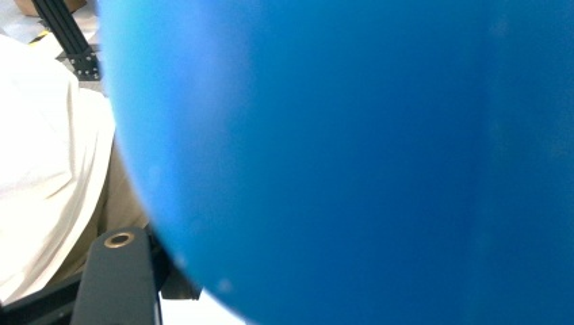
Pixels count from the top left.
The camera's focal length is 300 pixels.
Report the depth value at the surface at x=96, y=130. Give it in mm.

331

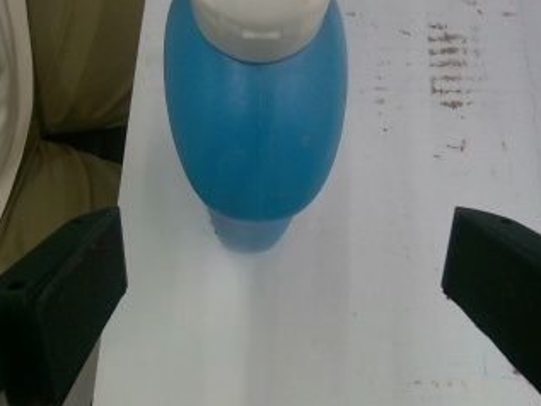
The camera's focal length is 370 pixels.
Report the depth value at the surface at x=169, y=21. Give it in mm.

99

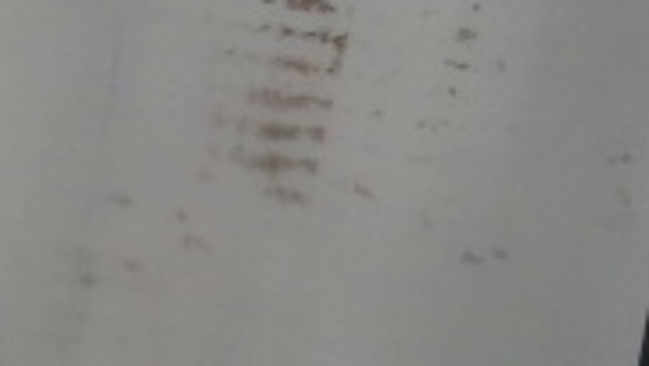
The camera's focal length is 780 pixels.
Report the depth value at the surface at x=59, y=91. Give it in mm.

271

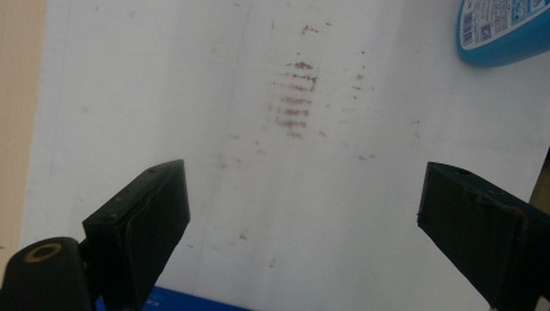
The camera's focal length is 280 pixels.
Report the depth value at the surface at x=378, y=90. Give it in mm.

262

